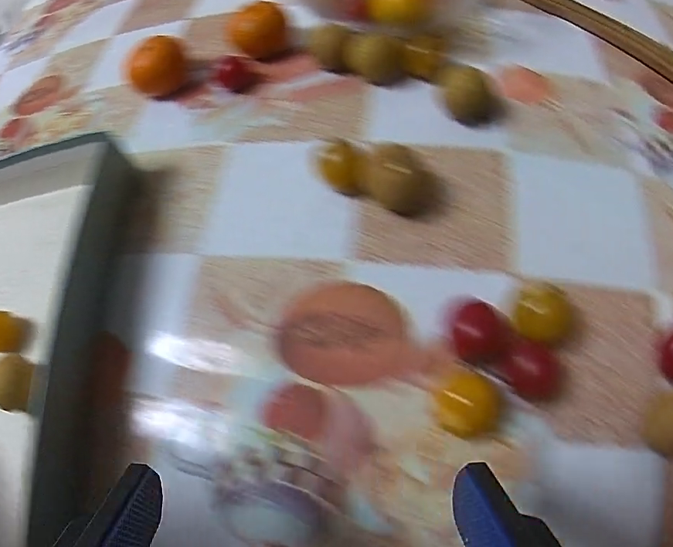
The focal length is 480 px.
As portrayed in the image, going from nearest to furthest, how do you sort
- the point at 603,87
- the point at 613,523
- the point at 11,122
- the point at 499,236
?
1. the point at 613,523
2. the point at 499,236
3. the point at 603,87
4. the point at 11,122

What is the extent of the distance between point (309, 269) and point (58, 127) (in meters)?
0.215

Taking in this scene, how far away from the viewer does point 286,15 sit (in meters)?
0.245

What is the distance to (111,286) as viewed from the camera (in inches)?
8.02

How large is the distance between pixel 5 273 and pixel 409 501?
0.233 meters

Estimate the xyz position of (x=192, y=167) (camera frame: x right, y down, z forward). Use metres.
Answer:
(-0.071, -0.055, 0.229)

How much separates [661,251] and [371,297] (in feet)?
0.439

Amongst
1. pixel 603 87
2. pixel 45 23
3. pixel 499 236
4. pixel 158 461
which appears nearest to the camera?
pixel 158 461

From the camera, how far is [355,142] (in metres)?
0.220

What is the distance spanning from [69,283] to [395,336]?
0.431 ft

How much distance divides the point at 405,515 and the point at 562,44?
265 millimetres

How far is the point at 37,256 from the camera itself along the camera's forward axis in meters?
0.217

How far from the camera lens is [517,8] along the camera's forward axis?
0.258 m

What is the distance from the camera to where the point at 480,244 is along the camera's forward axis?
188mm

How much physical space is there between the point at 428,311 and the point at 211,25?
0.246 m

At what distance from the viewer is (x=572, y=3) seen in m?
0.245

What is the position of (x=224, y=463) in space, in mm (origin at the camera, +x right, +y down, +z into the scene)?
(-42, 70, 163)

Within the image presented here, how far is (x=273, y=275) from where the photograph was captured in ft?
0.639

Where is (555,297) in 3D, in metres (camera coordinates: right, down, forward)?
(0.077, 0.006, 0.154)

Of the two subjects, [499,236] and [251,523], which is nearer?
[251,523]

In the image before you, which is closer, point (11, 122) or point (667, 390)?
point (667, 390)

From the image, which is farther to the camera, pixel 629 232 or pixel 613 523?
pixel 629 232

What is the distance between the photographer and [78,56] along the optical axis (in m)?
0.307
